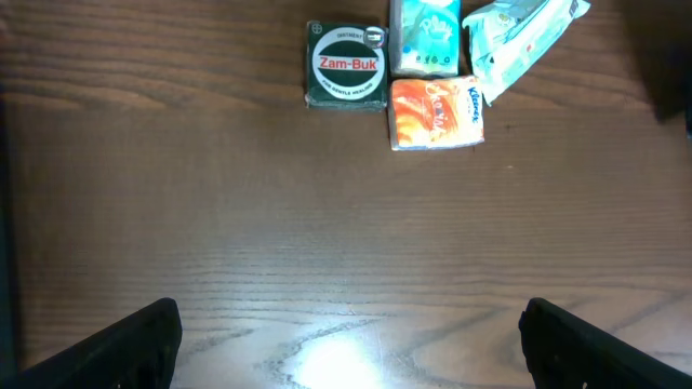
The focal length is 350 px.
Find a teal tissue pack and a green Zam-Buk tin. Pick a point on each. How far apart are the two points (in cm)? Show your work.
Teal tissue pack: at (424, 23), depth ≈ 26.7 cm
Green Zam-Buk tin: at (347, 47), depth ≈ 26.9 cm
Gap in the image plane ≈ 6.1 cm
Depth gap = 26.9 - 26.7 = 0.2 cm
Total distance = √(gap in the image plane² + depth gap²) = √(6.1² + 0.2²) = 6.1 cm
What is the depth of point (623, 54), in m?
0.326
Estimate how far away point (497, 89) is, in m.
0.289
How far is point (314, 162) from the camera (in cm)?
29.2
